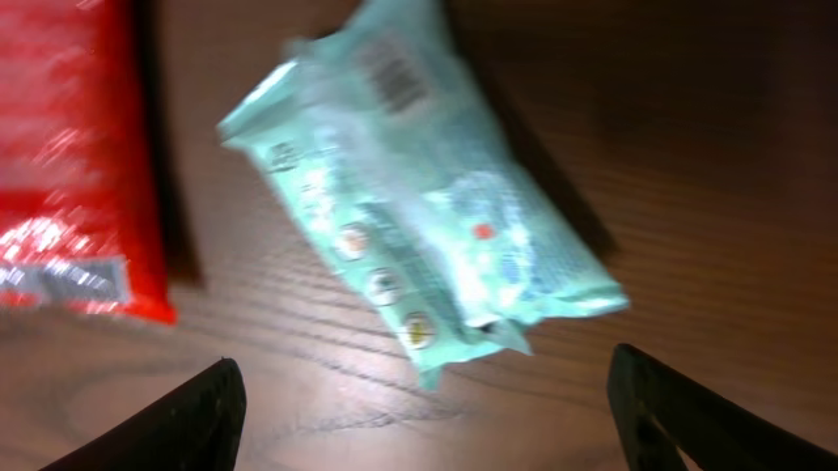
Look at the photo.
**Robot: what's my move to the mint-green packet at (364, 130) in my own frame, on all axes, in cm? No need to be exact. Leave out the unit. Use signs: + is left and up and forward.**
[2, 5, 6]

**alignment move for the barcode at (402, 90), in cm? No need to be exact. Leave out the unit. Use signs: + is left and up.**
[0, 6]

**I need the approach-axis distance from the fingertips to the barcode at (402, 90). Report lengths in cm. No need to be exact. Leave out the unit.**
6

